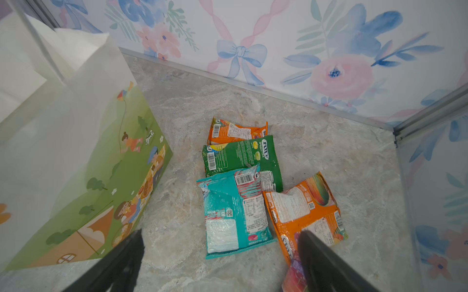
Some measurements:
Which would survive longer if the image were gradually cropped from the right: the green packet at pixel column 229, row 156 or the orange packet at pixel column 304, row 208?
the green packet
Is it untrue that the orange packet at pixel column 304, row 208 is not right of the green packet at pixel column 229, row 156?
yes
